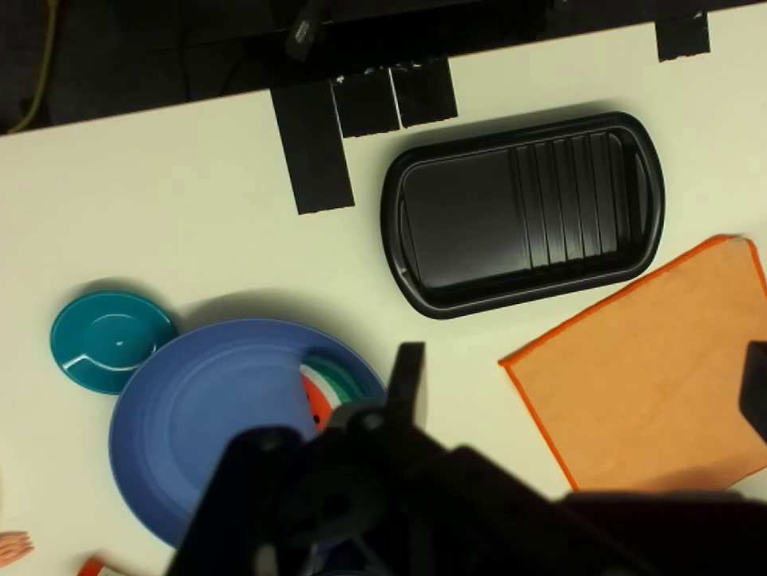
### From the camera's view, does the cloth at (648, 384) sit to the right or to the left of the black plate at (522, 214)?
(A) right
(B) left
(A) right

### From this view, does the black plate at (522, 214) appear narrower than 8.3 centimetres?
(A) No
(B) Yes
(A) No

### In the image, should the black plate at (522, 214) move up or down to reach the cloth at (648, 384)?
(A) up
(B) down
(B) down

